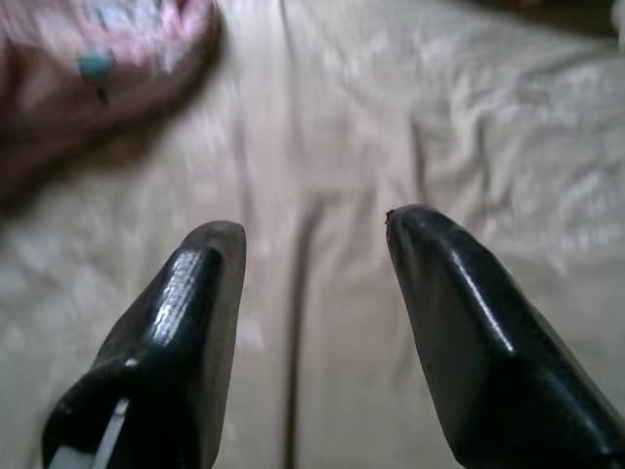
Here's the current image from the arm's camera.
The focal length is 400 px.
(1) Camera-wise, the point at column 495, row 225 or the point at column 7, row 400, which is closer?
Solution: the point at column 7, row 400
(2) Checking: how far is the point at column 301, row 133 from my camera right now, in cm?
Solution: 50.7 centimeters
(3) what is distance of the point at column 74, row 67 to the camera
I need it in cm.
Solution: 46.8 centimeters
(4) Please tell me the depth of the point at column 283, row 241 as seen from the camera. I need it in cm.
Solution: 40.5 centimeters
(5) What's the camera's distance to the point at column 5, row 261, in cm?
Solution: 42.3 centimeters
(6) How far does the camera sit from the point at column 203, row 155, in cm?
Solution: 50.0 centimeters
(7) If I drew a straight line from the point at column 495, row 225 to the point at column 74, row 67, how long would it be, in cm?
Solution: 51.6 centimeters
